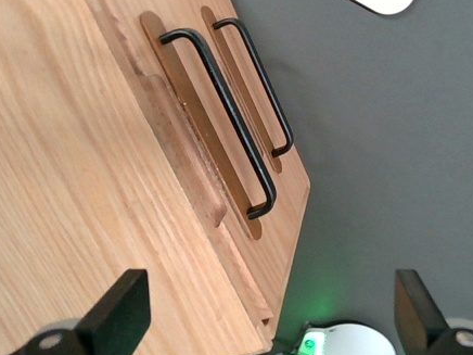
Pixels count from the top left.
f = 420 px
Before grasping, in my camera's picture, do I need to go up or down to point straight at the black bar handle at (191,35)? Up.
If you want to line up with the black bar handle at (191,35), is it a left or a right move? Left.
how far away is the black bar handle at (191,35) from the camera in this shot 318 millimetres.
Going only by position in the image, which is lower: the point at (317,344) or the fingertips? The point at (317,344).
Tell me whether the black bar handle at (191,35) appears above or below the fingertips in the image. Above.
